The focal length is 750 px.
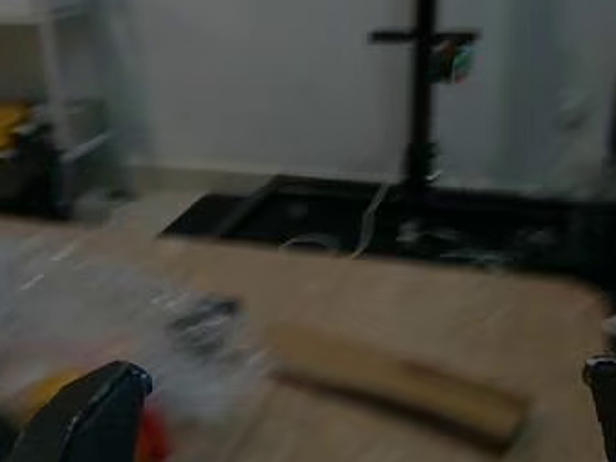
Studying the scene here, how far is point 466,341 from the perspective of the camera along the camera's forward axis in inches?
16.58

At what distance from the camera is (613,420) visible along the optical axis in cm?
10.1

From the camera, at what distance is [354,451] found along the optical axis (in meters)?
0.347

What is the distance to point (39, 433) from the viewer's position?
82 millimetres

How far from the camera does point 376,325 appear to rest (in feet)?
1.434

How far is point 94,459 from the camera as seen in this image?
84mm
